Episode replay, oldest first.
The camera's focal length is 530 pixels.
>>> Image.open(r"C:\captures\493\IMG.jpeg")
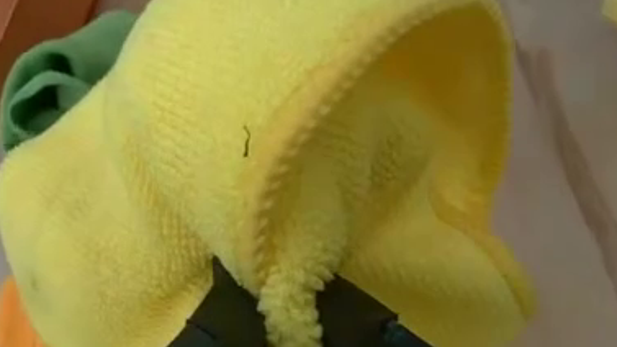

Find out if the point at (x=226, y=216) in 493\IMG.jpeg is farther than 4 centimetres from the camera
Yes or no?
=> yes
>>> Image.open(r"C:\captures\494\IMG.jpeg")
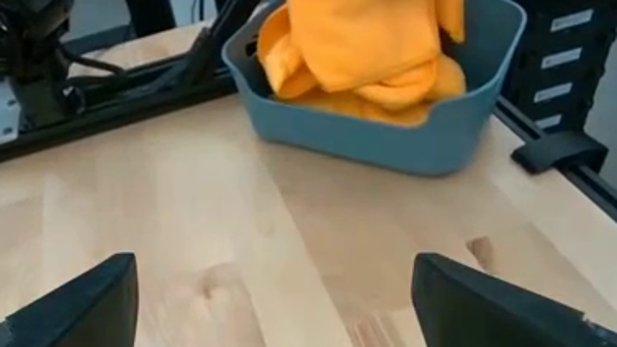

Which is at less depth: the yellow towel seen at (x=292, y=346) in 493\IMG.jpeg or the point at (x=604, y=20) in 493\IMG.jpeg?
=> the yellow towel seen at (x=292, y=346) in 493\IMG.jpeg
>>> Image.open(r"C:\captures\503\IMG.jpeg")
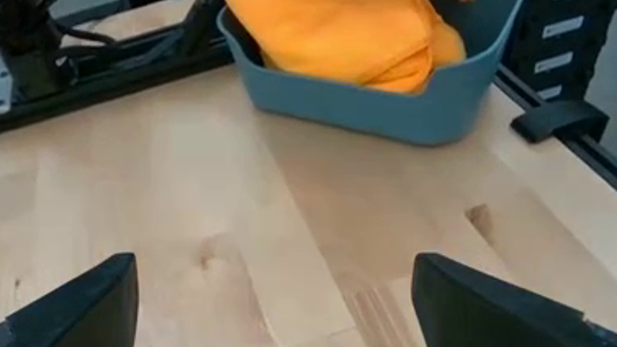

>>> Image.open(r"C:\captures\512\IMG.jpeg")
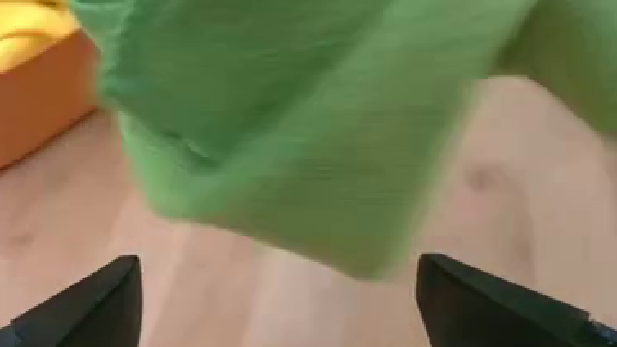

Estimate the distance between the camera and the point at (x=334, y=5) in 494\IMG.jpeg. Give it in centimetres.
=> 37.3 centimetres
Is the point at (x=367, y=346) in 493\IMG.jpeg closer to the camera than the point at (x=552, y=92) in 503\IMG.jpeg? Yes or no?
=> yes
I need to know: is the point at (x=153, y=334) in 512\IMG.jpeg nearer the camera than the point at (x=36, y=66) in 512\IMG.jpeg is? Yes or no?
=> yes
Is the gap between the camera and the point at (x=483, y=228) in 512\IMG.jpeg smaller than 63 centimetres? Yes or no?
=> yes
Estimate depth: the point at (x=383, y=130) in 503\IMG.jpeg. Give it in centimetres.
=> 39.7 centimetres
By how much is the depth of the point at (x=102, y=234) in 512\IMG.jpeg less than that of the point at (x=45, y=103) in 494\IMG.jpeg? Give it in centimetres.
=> 16.1 centimetres
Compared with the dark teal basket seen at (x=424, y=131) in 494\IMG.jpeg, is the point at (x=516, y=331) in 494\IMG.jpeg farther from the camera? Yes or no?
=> no
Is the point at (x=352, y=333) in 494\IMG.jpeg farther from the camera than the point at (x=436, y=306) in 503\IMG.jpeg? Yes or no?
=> yes
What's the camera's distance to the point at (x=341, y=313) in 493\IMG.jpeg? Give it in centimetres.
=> 7.8 centimetres
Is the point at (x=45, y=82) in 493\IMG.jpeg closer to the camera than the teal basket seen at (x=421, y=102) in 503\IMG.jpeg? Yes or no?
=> yes
